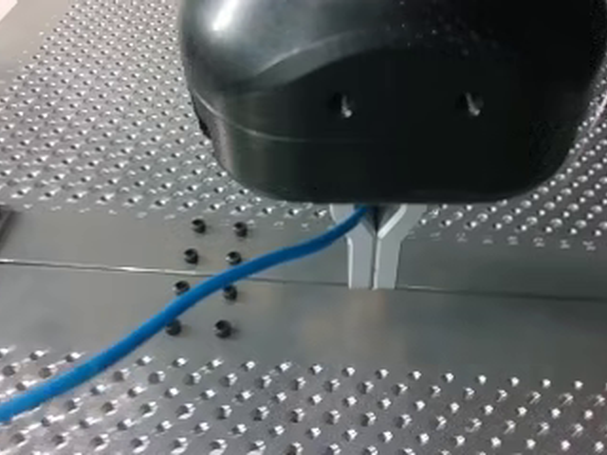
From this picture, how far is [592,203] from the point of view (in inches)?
18.60

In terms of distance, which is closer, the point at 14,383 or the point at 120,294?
the point at 14,383

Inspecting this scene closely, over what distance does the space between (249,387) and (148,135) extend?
10.33 inches

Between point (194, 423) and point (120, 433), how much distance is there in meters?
0.038

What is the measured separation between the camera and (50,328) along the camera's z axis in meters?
0.351

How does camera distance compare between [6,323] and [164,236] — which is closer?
[6,323]

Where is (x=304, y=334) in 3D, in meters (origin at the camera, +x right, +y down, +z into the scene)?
(0.001, 0.067, 0.358)

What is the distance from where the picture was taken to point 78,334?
34.9cm

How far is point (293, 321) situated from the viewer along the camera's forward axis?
0.365 metres

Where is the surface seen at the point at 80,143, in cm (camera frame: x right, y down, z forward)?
(-18.3, -6.9, 48.7)

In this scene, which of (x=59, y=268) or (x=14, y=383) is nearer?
(x=14, y=383)

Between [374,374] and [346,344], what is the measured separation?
0.027m

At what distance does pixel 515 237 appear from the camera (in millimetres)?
436

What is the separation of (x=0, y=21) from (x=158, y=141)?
0.280 meters

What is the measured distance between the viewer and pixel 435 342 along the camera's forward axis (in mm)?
360

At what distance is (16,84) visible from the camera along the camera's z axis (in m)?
0.546

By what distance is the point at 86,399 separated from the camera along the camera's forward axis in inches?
12.55

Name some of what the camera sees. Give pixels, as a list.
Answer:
- blue cable (158, 321)
